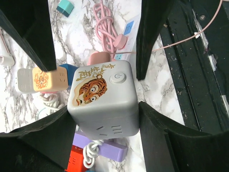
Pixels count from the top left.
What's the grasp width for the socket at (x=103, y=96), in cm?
5.4 cm

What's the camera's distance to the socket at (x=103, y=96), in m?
0.108 m

